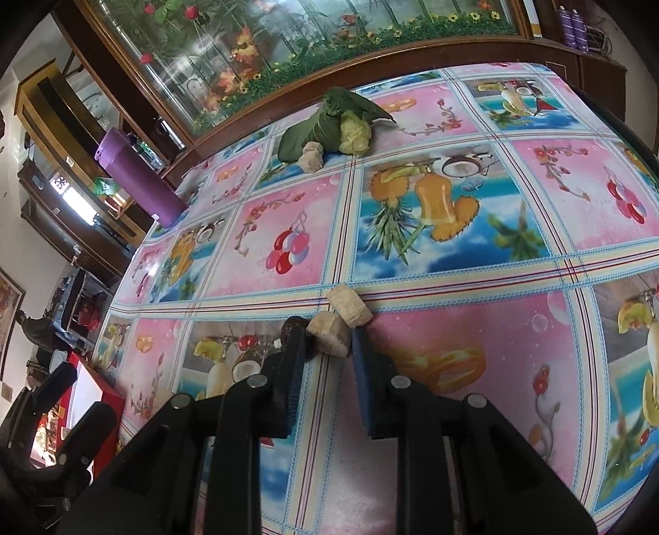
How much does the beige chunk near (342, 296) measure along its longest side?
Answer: Approximately 1.0in
